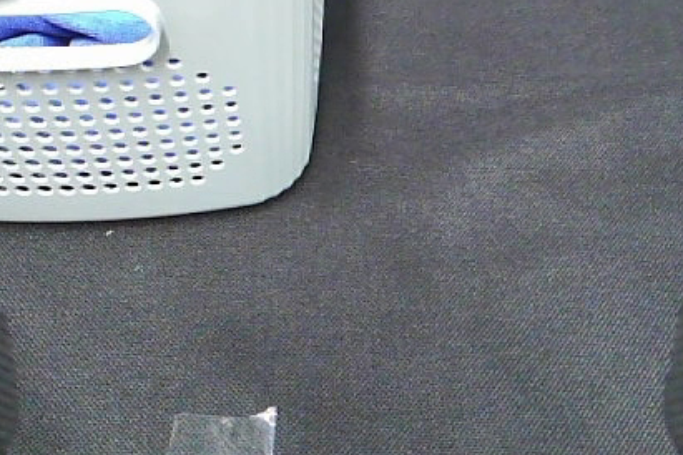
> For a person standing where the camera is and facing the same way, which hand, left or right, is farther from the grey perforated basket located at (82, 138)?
Right.
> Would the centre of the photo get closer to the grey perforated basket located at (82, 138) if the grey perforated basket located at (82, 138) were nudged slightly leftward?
No.
